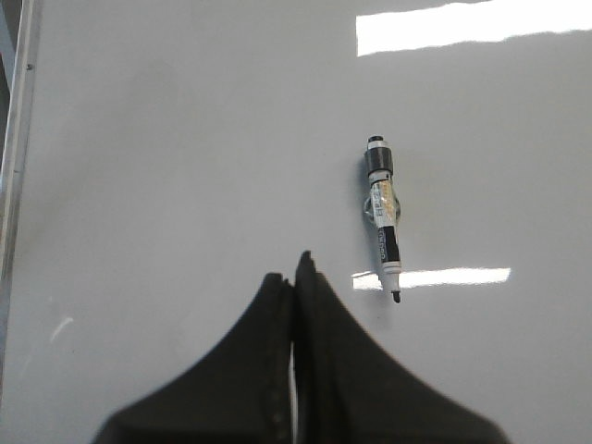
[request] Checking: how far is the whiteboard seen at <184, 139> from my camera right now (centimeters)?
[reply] The camera sees the whiteboard seen at <184, 139> at a depth of 41.2 centimeters.
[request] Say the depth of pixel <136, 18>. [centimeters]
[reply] Relative to the camera, pixel <136, 18> sits at a depth of 44.8 centimeters.
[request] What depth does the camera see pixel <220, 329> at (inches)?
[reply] Pixel <220, 329> has a depth from the camera of 14.5 inches.
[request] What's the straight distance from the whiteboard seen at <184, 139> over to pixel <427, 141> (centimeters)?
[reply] The real-world distance between the whiteboard seen at <184, 139> and pixel <427, 141> is approximately 21.7 centimeters.
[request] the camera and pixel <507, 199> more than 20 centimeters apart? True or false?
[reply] true
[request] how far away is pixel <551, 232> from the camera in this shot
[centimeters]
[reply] From where the picture was taken, pixel <551, 232> is about 37.2 centimeters away.
